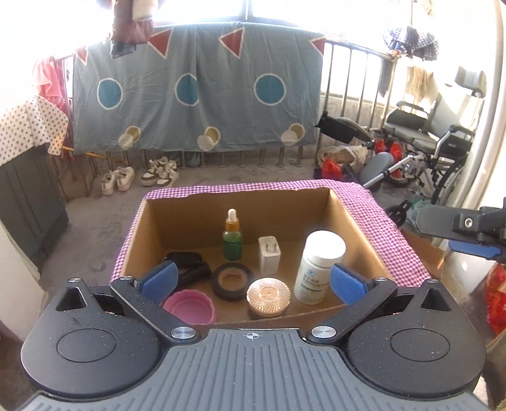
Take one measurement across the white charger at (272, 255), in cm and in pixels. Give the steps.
Physical span ~ 3.0 cm
Edges: (259, 256), (280, 255)
Span in pixels = sqrt((280 - 259)**2 + (256 - 255)**2) = 21 px
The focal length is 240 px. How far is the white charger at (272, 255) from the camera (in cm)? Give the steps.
Depth = focal length * physical span / span in pixels = 240 * 3.0 / 21 = 34.3 cm
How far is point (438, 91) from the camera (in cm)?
114.7
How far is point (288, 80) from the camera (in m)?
1.333
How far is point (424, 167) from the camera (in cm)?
96.2
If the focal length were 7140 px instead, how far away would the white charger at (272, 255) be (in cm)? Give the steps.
Depth = focal length * physical span / span in pixels = 7140 * 3.0 / 21 = 1020.0 cm
